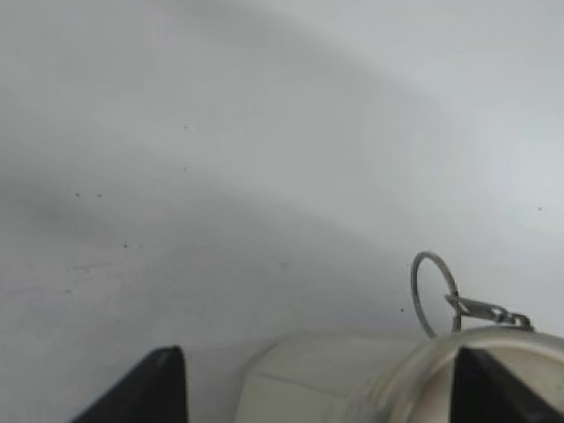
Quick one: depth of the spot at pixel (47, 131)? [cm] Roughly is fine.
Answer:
The camera is 27 centimeters from the spot at pixel (47, 131).
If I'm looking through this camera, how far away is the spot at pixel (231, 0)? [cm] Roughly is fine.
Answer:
It's 29 centimeters away.
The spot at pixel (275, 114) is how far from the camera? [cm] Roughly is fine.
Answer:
Approximately 29 centimeters.
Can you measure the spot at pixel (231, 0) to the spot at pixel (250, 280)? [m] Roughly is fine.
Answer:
Roughly 0.13 meters in a straight line.
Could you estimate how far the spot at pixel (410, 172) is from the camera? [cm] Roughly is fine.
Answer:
31 centimeters.
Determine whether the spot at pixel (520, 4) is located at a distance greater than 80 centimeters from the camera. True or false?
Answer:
false
